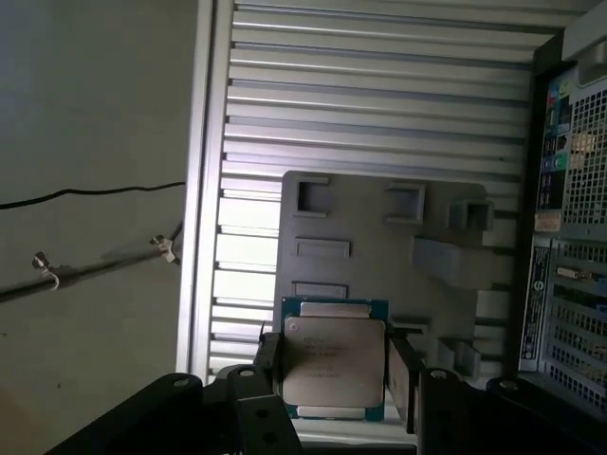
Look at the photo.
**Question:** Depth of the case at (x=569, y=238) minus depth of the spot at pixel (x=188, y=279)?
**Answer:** -7.8 centimetres

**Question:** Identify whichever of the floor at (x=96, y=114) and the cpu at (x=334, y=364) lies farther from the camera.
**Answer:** The floor

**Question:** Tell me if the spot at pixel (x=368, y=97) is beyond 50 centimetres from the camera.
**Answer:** No

